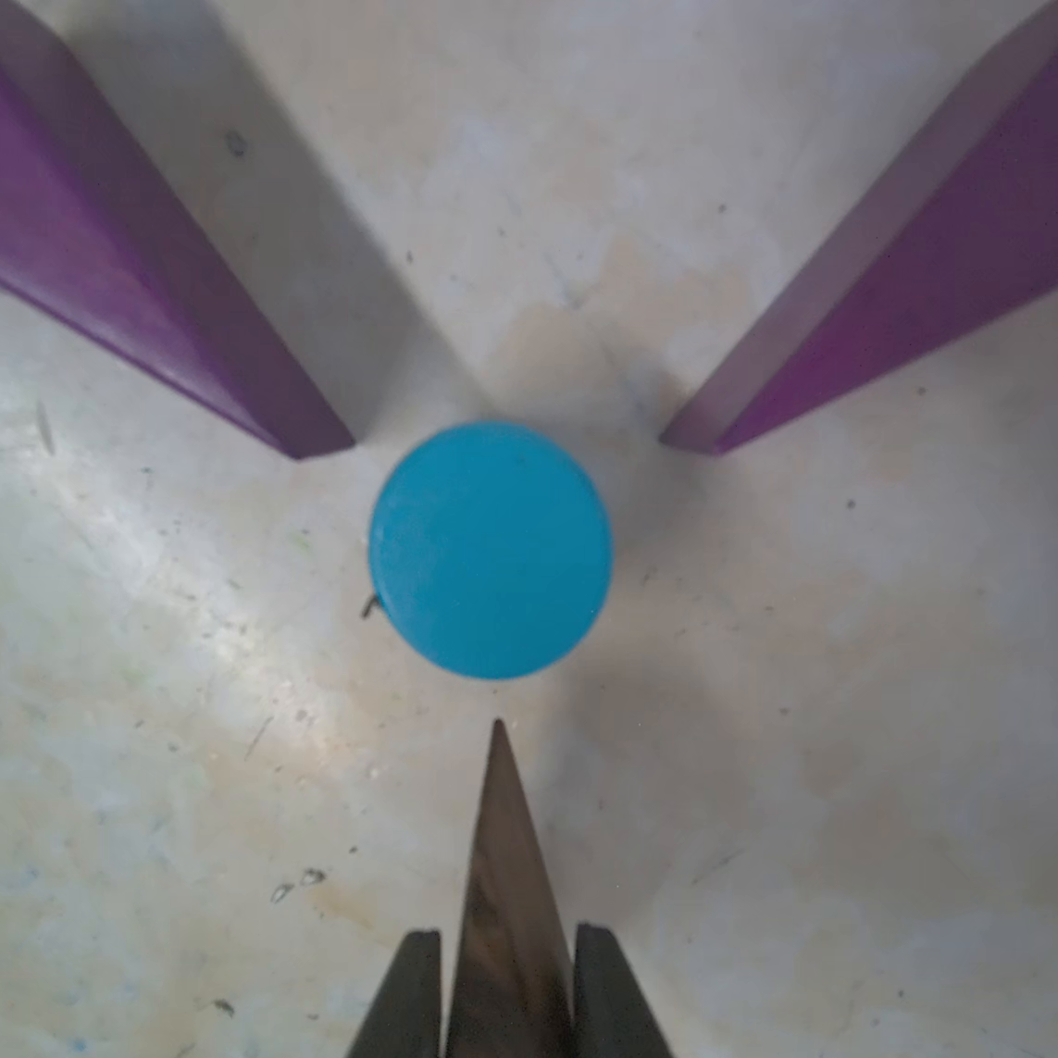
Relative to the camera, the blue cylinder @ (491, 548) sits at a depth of 7.3 centimeters.
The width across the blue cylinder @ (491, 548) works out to 2.9 centimeters.
